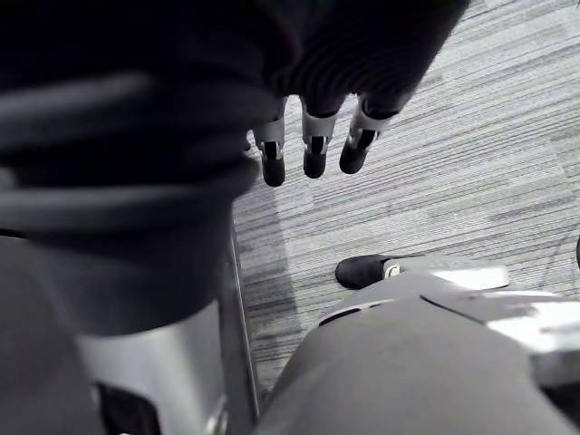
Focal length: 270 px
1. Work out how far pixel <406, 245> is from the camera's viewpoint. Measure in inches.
22.4 in
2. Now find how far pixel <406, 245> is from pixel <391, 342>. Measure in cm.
51.6 cm
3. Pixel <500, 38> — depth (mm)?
583 mm
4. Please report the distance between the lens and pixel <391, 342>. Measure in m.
0.099 m
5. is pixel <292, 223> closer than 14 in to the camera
no
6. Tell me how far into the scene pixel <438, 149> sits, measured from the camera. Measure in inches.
22.9 in
